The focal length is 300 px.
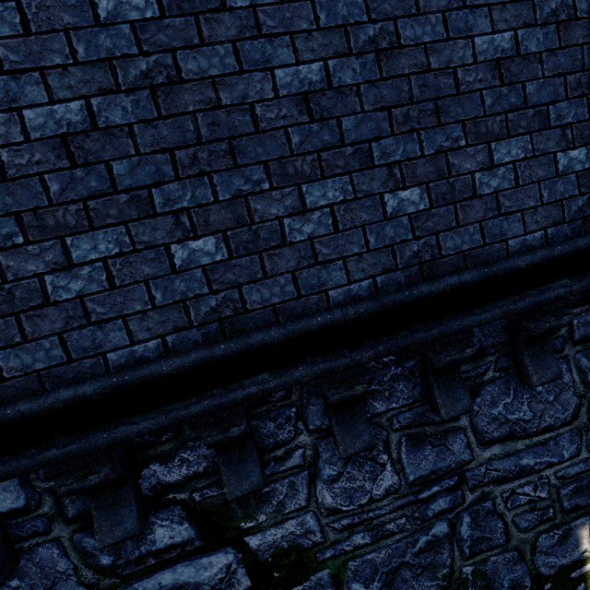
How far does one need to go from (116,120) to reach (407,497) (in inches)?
154

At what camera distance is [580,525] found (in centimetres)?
333

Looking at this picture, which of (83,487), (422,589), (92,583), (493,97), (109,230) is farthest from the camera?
(422,589)

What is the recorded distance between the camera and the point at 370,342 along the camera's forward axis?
7.53ft

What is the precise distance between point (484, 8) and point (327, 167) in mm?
1661

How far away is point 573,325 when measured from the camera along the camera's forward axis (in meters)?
3.10

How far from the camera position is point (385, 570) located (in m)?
2.93

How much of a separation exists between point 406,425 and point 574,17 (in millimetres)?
3604

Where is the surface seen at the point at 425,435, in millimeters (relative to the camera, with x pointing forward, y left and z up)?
(2895, -1280, -1379)

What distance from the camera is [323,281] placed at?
82.0 inches

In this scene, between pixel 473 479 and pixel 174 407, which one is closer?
pixel 174 407

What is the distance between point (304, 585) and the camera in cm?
279

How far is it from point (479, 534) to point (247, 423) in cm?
284

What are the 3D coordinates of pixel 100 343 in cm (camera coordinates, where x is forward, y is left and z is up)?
(186, 123, -31)

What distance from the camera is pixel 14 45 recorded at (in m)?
1.67

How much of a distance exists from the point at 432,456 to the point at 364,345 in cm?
161

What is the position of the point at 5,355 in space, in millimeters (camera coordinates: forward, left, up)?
(1778, 1748, -364)

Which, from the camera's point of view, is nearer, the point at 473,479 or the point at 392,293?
the point at 392,293

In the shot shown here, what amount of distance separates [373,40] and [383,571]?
459cm

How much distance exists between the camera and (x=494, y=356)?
2.96 m

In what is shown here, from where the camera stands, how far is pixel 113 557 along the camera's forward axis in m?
2.47

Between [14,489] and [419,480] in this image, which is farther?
[419,480]

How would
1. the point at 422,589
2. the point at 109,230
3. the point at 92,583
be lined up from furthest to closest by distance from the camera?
the point at 422,589 → the point at 92,583 → the point at 109,230
